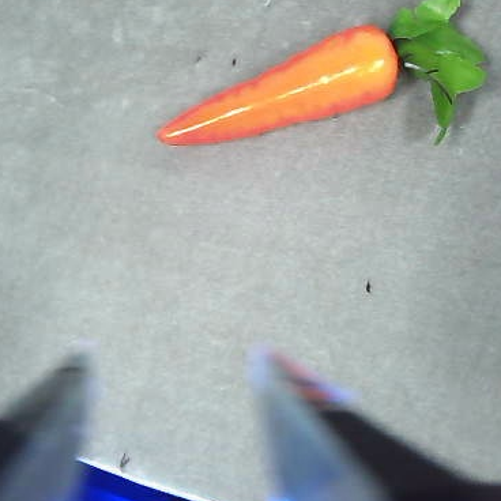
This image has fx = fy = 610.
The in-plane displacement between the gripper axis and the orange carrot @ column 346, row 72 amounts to 9 cm to the right and 4 cm up.
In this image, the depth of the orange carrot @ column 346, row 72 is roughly 33 cm.
